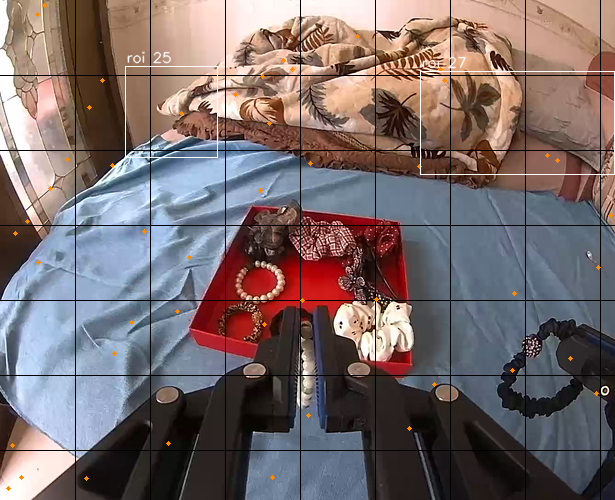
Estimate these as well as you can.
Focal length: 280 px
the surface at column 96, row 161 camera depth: 851 mm
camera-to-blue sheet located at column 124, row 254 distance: 406 mm
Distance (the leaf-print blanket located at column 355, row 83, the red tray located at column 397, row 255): 396 mm
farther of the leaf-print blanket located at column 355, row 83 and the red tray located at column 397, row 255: The leaf-print blanket
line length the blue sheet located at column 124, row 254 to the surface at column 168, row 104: 591 mm
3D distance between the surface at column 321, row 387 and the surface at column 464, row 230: 474 mm
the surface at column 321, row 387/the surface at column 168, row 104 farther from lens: The surface at column 168, row 104
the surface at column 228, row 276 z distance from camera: 367 mm
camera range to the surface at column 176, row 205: 476 mm
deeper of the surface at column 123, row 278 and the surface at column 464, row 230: The surface at column 464, row 230
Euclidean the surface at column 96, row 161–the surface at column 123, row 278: 836 mm
